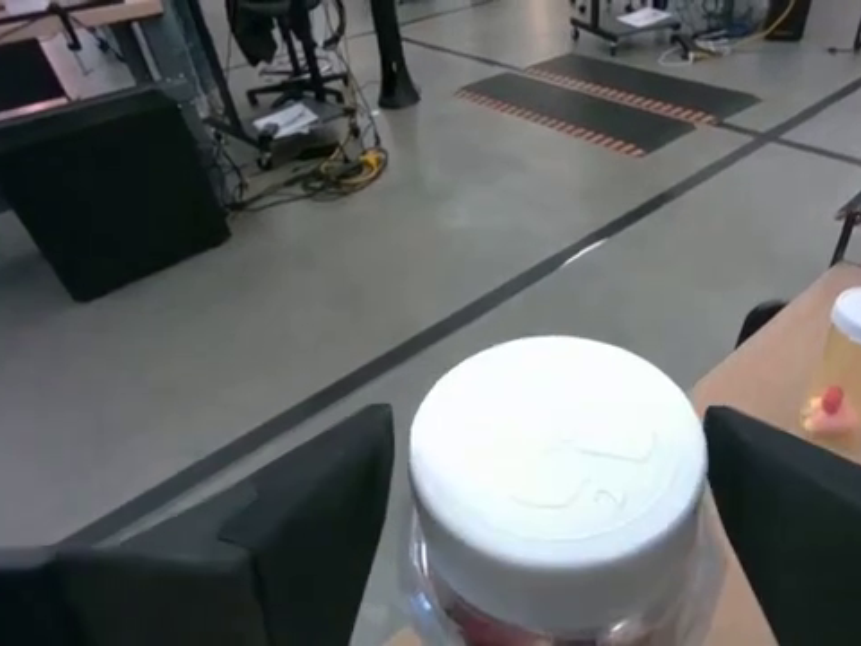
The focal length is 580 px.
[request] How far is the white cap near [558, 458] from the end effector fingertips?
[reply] Distance is 1.8 centimeters.
